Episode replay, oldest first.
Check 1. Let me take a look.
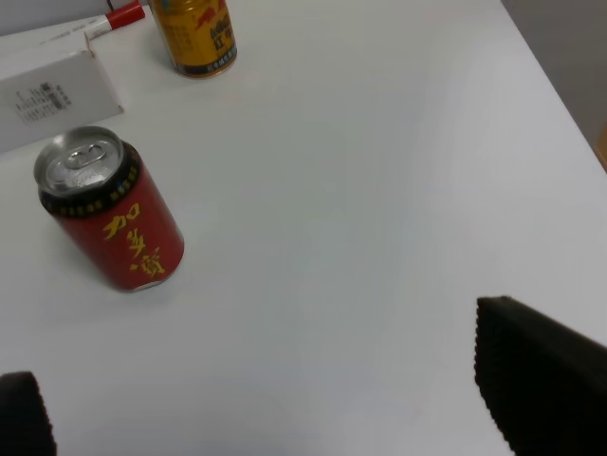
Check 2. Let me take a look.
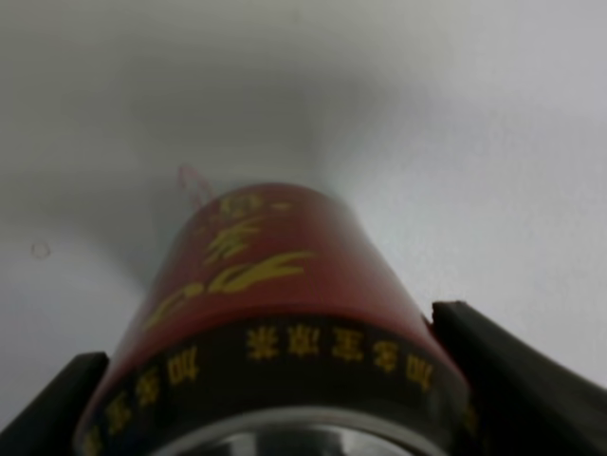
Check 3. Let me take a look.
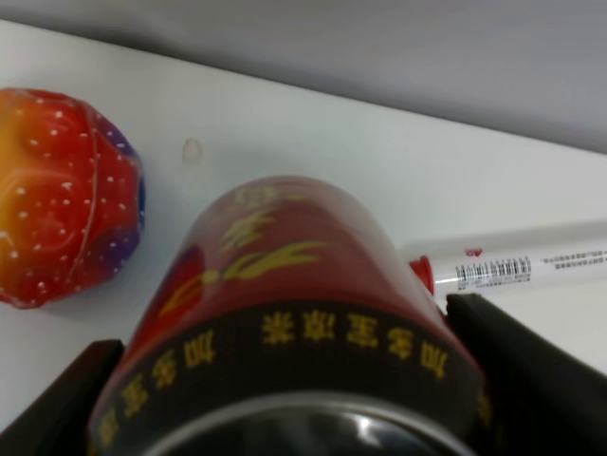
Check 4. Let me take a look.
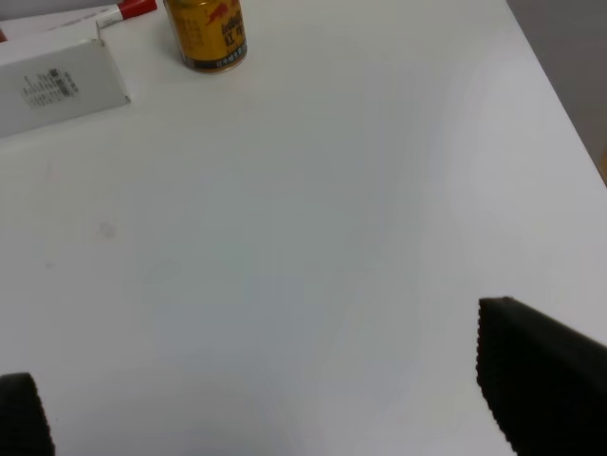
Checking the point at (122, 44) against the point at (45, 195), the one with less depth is the point at (45, 195).
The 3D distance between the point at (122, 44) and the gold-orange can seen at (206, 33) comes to 12 centimeters.
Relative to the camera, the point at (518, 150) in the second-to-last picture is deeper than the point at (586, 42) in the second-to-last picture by 6 centimeters.
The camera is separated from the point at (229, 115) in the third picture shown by 25 centimeters.
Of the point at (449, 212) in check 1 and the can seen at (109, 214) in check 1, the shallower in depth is the can seen at (109, 214) in check 1.
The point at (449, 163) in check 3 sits 24 centimeters from the camera.
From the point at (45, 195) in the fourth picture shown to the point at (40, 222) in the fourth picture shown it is 3 centimeters.
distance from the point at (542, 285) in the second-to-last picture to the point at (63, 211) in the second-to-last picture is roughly 18 centimeters
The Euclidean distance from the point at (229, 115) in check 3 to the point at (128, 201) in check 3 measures 9 centimeters.
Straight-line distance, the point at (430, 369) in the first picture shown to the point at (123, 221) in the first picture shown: 21 centimeters.
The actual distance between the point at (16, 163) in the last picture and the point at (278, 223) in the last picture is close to 24 centimeters.
